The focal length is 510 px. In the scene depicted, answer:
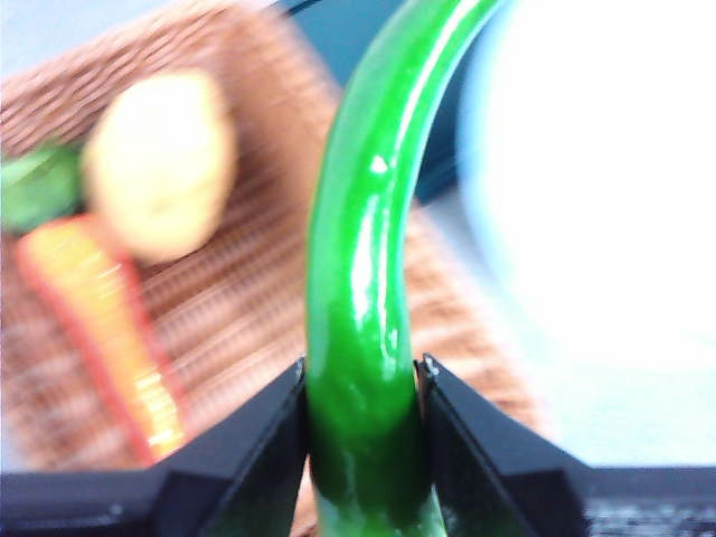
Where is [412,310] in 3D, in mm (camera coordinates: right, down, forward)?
(24, 22, 266)

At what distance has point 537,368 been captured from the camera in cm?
30.7

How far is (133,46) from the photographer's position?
0.256 m

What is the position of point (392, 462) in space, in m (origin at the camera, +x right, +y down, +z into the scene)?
(0.005, 0.037, 0.098)

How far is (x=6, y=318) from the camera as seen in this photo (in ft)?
0.749

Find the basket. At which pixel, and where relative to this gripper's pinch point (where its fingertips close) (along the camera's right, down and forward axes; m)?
[269,302], offset (-0.055, -0.008, 0.152)

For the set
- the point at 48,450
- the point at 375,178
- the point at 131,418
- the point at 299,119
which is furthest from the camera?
the point at 299,119

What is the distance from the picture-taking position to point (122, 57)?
257 mm

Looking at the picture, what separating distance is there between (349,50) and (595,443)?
28.8 cm

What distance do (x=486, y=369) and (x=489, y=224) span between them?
0.111 m

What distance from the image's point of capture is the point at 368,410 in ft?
0.315

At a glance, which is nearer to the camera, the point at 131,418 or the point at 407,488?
the point at 407,488

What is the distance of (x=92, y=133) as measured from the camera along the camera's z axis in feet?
0.892

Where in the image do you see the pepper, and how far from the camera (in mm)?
[364,280], 95 mm

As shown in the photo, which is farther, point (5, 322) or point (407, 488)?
point (5, 322)

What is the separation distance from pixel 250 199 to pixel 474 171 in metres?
0.143

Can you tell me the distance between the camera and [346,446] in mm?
97

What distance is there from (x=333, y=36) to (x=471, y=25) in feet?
0.840

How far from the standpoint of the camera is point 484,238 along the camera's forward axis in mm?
321
